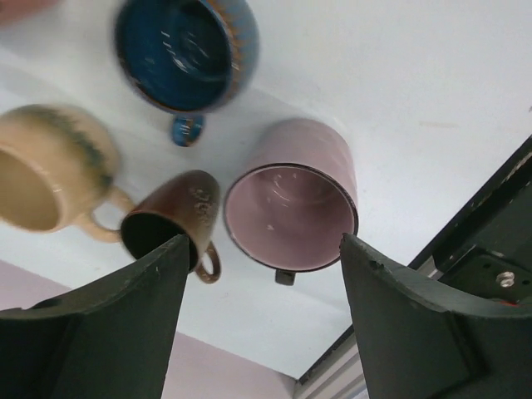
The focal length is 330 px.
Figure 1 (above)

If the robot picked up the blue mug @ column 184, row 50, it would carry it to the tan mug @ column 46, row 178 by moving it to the left in the frame.
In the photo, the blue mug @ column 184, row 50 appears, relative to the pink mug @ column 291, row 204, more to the left.
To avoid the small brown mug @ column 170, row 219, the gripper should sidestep right.
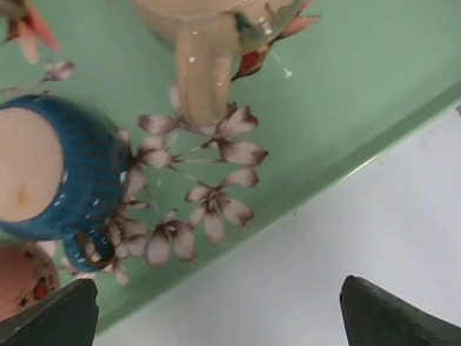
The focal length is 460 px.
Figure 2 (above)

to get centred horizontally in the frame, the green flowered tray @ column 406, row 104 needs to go left.
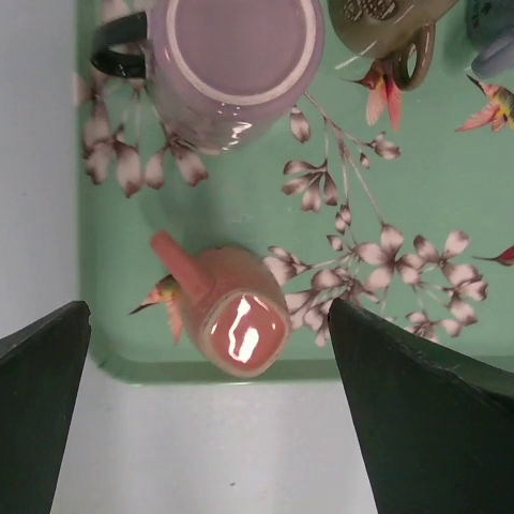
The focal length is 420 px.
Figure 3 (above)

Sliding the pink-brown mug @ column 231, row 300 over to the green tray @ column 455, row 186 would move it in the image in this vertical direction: up.
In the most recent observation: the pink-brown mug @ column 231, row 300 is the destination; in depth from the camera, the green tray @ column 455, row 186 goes closer
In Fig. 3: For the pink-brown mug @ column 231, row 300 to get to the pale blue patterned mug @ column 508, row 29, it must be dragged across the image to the right.
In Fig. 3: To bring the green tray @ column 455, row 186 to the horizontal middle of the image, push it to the left.
